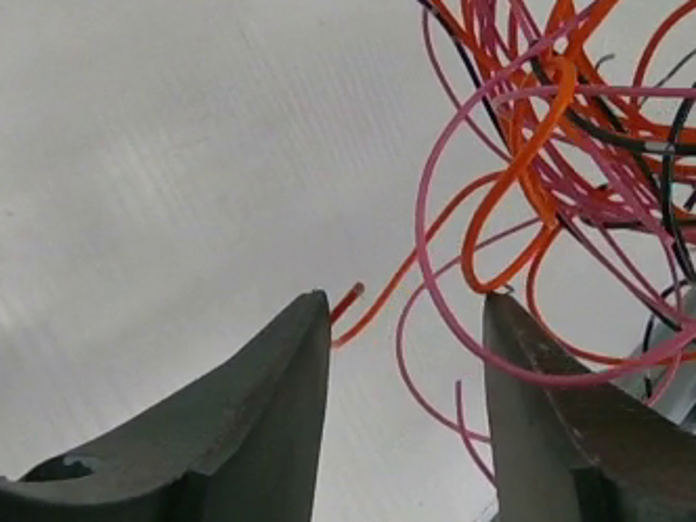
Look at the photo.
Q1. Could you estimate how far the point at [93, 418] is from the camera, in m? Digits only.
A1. 0.234

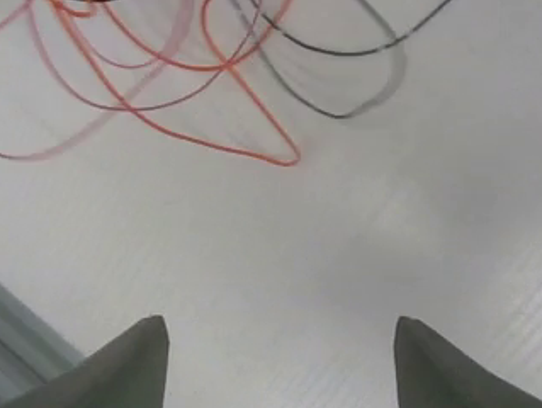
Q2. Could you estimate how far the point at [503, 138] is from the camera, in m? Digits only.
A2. 0.293

